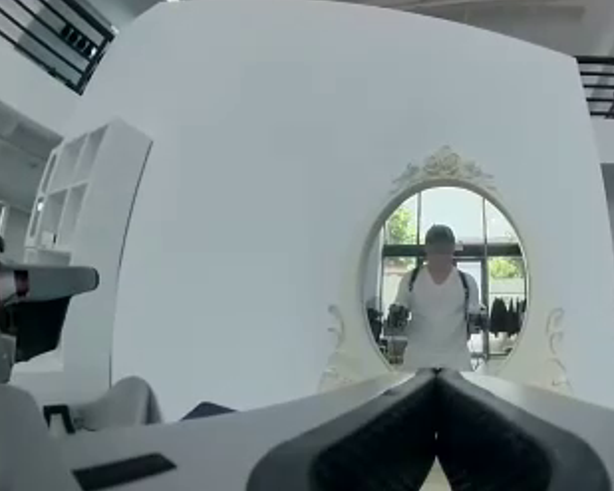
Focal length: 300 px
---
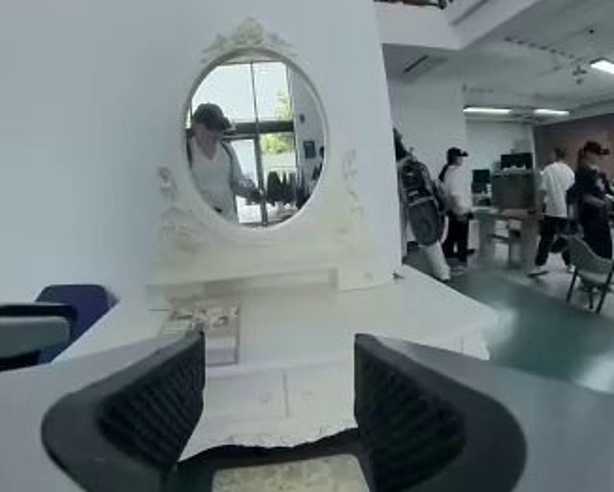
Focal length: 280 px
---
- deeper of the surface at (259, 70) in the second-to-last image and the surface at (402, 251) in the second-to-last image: the surface at (259, 70) in the second-to-last image
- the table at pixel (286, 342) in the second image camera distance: 0.595 metres
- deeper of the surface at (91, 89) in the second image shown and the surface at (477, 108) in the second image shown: the surface at (477, 108) in the second image shown
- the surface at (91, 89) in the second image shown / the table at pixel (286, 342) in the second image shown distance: 0.965 metres
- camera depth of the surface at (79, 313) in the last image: 0.757 metres
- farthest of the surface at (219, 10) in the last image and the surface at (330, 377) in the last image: the surface at (219, 10) in the last image
